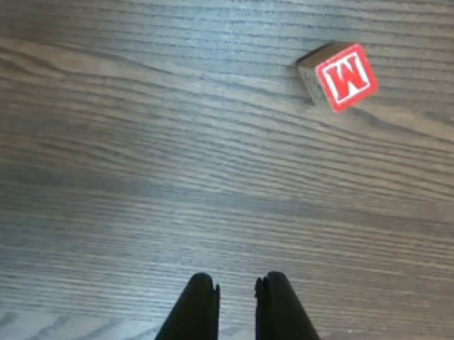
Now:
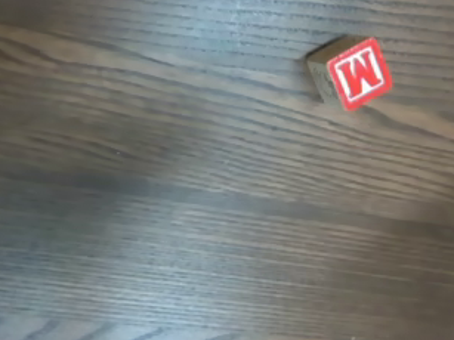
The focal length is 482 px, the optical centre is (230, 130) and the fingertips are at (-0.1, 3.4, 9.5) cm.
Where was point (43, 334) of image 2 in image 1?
[54, 329]
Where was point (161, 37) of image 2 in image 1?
[161, 47]
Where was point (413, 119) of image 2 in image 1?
[400, 119]
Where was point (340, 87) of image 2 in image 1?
[328, 90]
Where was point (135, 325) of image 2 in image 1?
[141, 320]
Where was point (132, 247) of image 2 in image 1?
[137, 245]
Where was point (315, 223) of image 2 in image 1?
[310, 220]
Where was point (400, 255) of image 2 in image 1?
[392, 249]
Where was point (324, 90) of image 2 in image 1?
[314, 94]
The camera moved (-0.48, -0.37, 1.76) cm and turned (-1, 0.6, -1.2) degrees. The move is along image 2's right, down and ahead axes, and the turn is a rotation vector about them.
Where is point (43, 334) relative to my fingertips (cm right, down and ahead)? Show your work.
Match in image 1: (54, 329)
Lens distortion: small
Corrected for the turn = (54, 329) rotated by (1, -0.6, 1.2) degrees = (45, 316)
Disparity in y = 316 - 334 = -18 px
Pixels from centre = 316 - 130 = 186 px
Depth = (focal length * move down - pixels from centre * move ahead) / disparity = (482 * (-0.37) - 186 * 1.76) / (-18) = (-178.34 - 327.36) / (-18) = -505.7 / (-18) = 28.1 cm
Right of the camera ~ -11.0 cm
Down from the camera ~ 12.1 cm
From the fingertips = (right, down, depth) - fingertips = (-11.0, 12.1, 28.1) - (-0.1, 3.4, 9.5) = (-10.9, 8.7, 18.6) cm
Between the fingers? no
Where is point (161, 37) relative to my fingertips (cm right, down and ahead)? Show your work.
Match in image 1: (161, 47)
Lens distortion: small
Corrected for the turn = (161, 47) rotated by (1, -0.6, 1.2) degrees = (157, 37)
Disparity in x = 157 - 161 = -4 px, too small to triangulate
Estimated depth ~ 25.8 cm
Right of the camera = (x - centre x) * depth / focal length = (161 - 230) * 25.8 / 482 = -3.7 cm
Down from the camera = (y - centre y) * depth / focal length = (37 - 130) * 25.8 / 482 = -5.0 cm
From the fingertips = (right, down, depth) - fingertips = (-3.7, -5.0, 25.8) - (-0.1, 3.4, 9.5) = (-3.6, -8.4, 16.3) cm
Between the fingers? no
